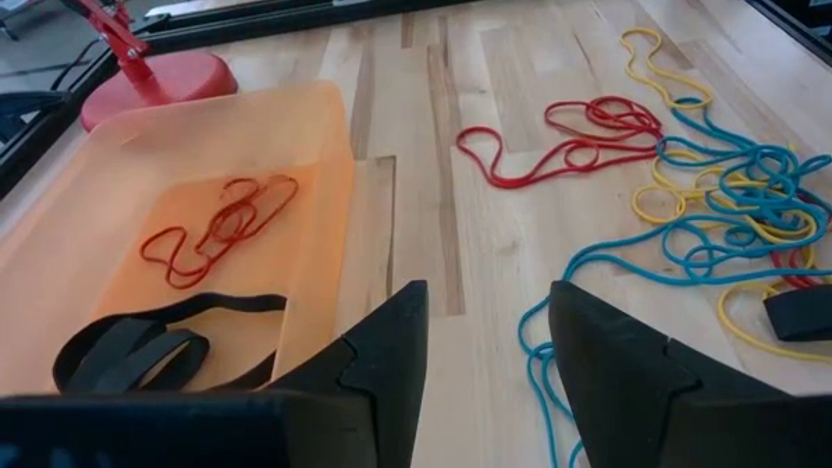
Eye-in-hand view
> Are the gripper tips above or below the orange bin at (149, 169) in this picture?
below
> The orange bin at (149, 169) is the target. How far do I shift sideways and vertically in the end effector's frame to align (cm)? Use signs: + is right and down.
-25.5, 2.9
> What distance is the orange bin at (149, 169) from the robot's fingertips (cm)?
36.5
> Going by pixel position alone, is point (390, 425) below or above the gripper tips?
below
